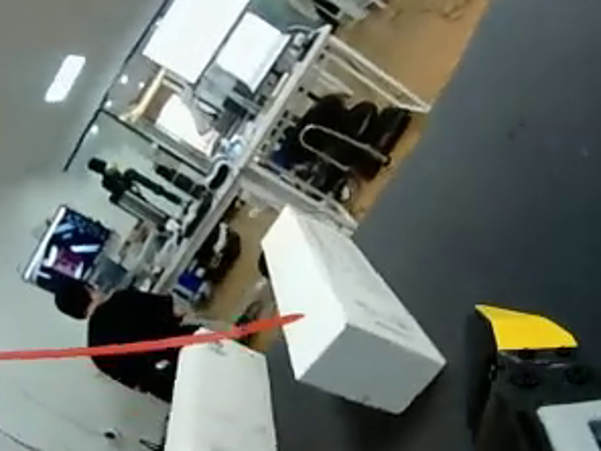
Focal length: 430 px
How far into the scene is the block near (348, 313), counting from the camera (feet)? 1.0 ft
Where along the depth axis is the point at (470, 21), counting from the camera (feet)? 7.2 ft
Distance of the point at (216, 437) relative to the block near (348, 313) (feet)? 0.8 ft
